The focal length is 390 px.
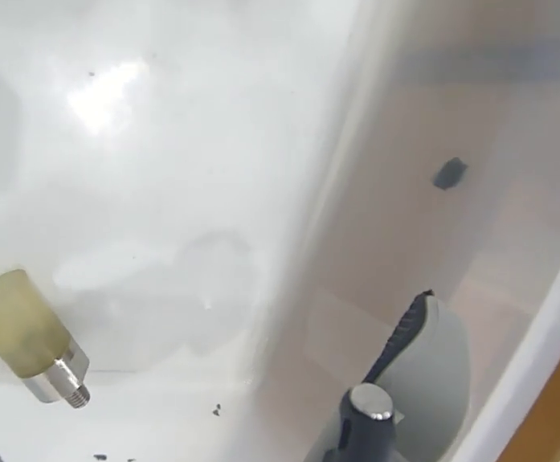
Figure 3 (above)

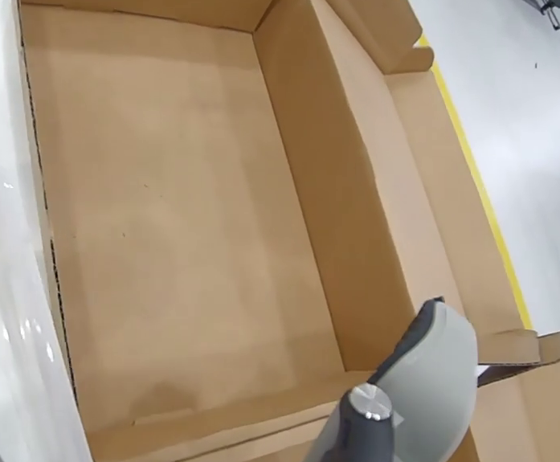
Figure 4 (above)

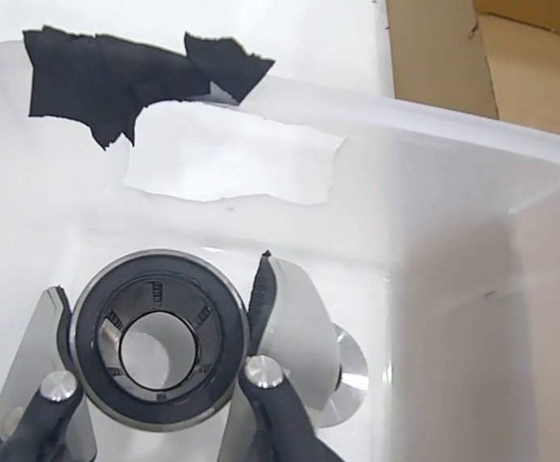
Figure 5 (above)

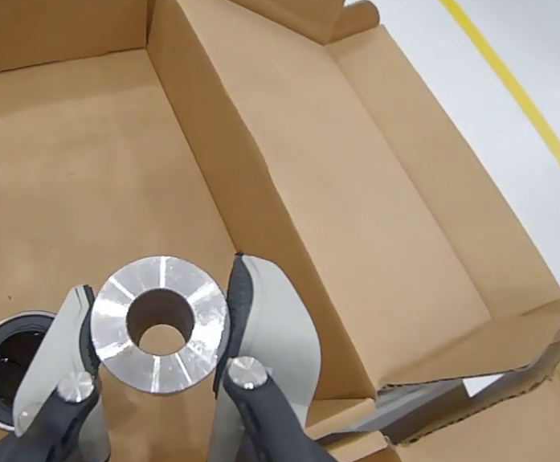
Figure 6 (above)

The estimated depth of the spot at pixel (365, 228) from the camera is 0.265m.
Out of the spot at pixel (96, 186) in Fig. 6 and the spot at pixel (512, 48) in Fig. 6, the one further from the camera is the spot at pixel (512, 48) in Fig. 6.
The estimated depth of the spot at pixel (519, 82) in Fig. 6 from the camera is 1.814m.
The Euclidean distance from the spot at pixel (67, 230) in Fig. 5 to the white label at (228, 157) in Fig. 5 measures 0.098m.
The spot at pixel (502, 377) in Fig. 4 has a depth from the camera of 0.261m.
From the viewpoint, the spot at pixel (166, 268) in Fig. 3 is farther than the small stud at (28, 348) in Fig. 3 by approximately 0.039m.
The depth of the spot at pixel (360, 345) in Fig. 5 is 0.199m.
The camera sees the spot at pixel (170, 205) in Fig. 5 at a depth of 0.172m.
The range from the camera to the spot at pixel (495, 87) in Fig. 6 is 1.725m.
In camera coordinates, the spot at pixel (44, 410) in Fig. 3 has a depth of 0.143m.
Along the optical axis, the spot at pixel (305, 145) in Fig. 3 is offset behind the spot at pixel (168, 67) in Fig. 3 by 0.040m.
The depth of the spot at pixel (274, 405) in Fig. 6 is 0.081m.
